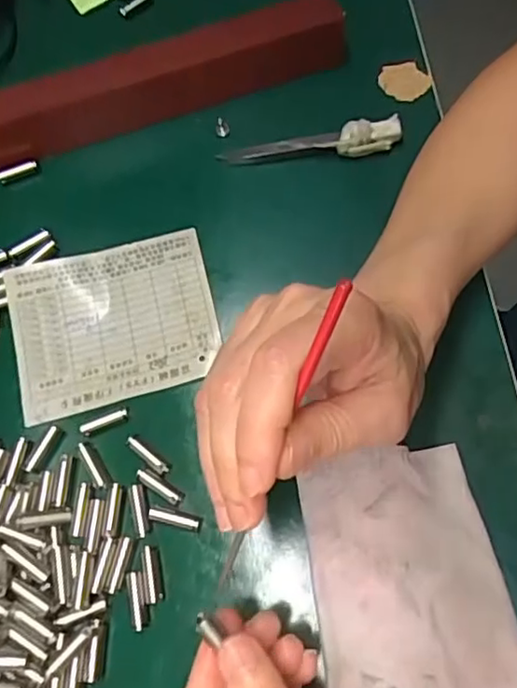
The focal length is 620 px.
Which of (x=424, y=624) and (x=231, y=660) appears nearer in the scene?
(x=231, y=660)

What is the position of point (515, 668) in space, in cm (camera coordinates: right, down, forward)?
(10.9, 13.8, 26.4)

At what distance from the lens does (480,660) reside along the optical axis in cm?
26.7

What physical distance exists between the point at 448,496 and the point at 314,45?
0.265 m

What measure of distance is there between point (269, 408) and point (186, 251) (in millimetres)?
191

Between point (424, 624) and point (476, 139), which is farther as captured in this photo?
point (476, 139)

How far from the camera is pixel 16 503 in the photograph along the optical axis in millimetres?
309

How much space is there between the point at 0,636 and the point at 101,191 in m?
0.247

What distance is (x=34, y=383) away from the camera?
33.5cm

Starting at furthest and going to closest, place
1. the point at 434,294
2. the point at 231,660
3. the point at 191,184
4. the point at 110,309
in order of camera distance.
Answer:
the point at 191,184, the point at 110,309, the point at 434,294, the point at 231,660

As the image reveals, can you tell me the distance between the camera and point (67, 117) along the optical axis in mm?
366

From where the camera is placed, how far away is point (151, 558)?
11.68 inches

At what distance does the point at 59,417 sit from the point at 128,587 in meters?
0.093

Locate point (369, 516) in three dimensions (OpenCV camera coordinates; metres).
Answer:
(0.052, 0.081, 0.292)

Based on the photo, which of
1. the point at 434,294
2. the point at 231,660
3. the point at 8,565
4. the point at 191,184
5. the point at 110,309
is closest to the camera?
the point at 231,660

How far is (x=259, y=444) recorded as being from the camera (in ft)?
0.589

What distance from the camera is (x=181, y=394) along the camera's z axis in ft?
1.068

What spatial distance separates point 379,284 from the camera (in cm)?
27.2

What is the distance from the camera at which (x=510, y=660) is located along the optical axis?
265 mm

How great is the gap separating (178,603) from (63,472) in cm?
8.5

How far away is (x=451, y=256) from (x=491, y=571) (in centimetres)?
14.3

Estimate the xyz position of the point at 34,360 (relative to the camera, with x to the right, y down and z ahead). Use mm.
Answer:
(-120, 8, 340)
